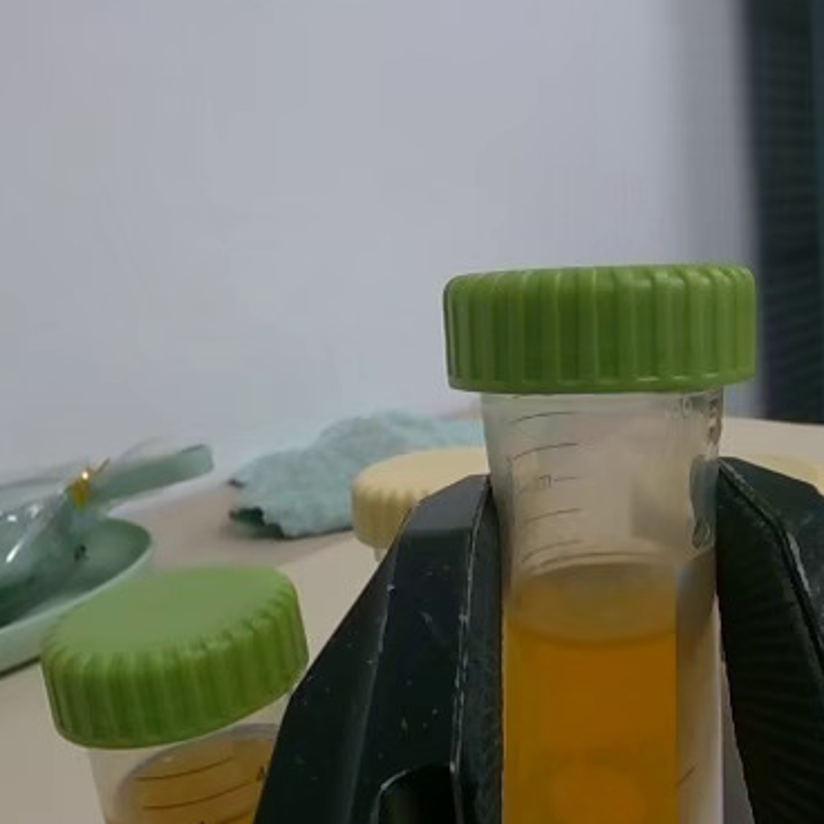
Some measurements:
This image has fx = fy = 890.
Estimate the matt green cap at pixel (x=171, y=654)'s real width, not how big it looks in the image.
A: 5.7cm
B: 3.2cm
B
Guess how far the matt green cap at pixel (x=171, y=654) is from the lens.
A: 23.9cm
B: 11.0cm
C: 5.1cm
B
